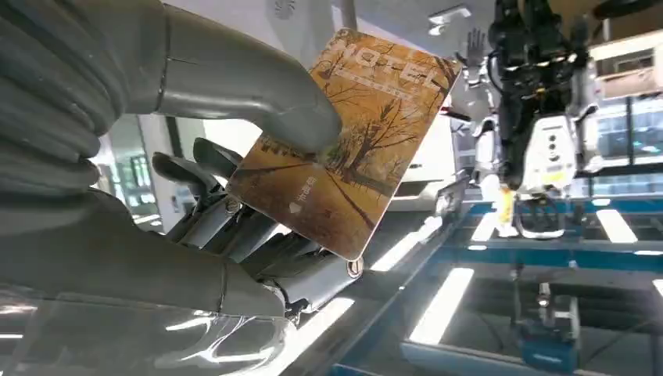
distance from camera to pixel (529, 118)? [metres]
Close to 1.701 m.
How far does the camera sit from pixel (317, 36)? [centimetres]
Approximately 124.9 cm.
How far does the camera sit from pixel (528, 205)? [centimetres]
It's roughly 183.2 cm from the lens.
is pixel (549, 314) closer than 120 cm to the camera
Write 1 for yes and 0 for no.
0
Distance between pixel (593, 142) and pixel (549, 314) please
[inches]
Best guess: 37.5 in.
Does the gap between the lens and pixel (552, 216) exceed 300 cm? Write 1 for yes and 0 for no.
0
